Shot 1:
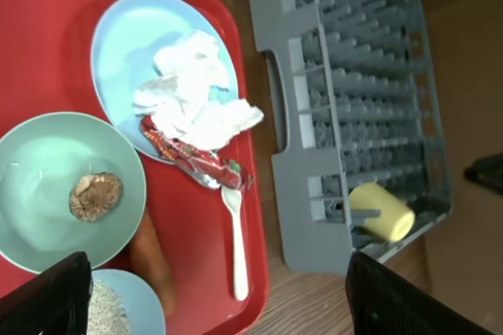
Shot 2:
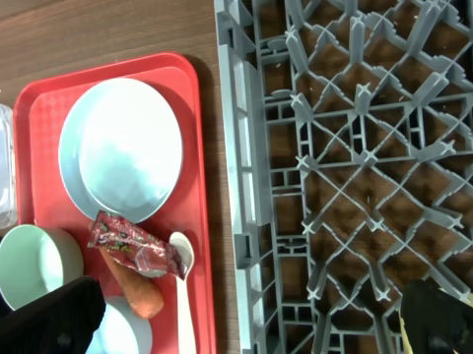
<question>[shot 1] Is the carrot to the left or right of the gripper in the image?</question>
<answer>Left</answer>
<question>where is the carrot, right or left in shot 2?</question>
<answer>Left</answer>
